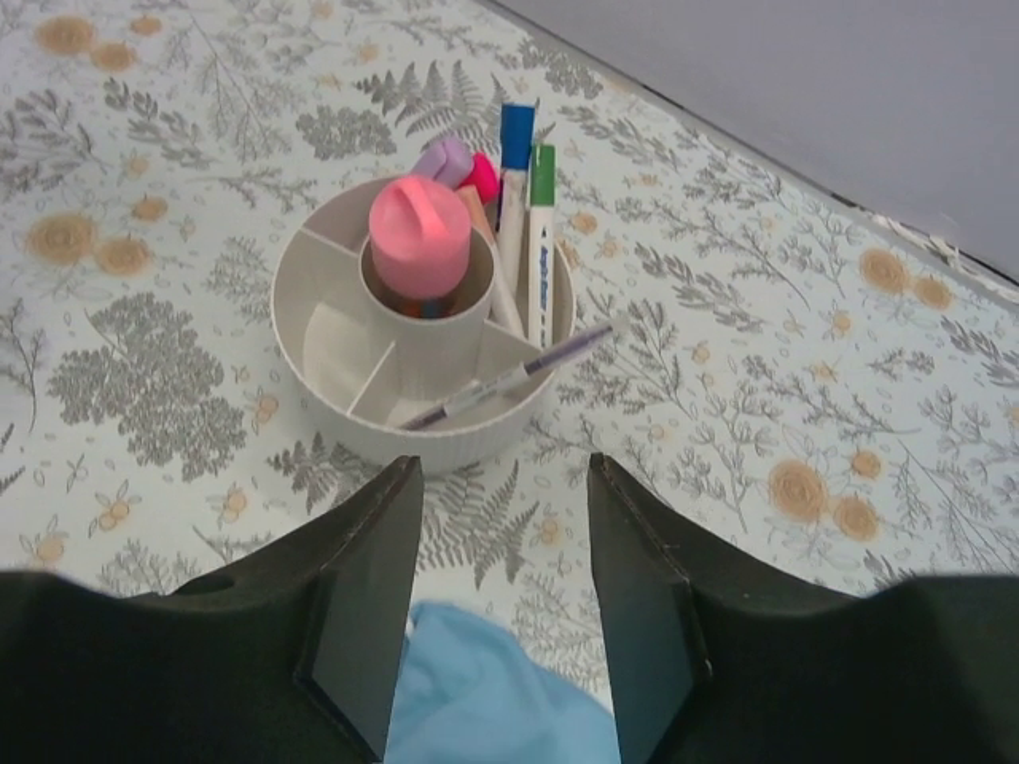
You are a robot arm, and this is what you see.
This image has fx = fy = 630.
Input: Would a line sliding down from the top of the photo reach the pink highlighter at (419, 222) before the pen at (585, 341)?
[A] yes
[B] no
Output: [A] yes
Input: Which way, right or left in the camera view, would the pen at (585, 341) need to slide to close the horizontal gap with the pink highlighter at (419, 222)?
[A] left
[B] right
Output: [A] left
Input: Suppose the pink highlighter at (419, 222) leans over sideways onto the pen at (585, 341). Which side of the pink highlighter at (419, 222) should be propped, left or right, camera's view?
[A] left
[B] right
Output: [B] right
